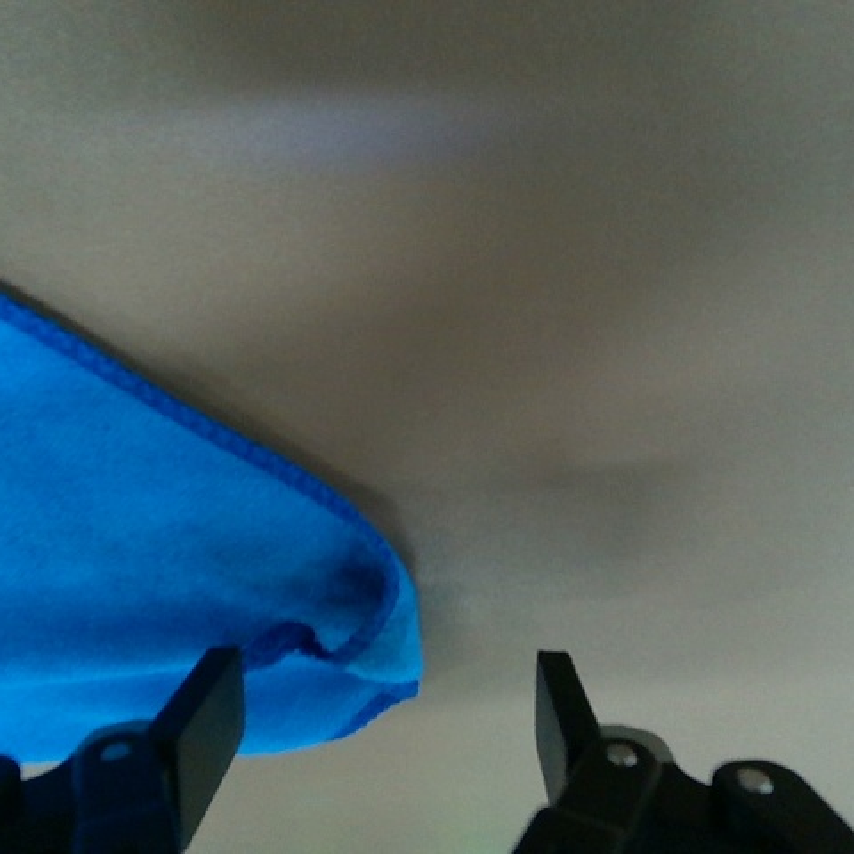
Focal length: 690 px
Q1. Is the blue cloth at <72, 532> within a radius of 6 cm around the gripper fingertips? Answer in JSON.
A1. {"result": false}

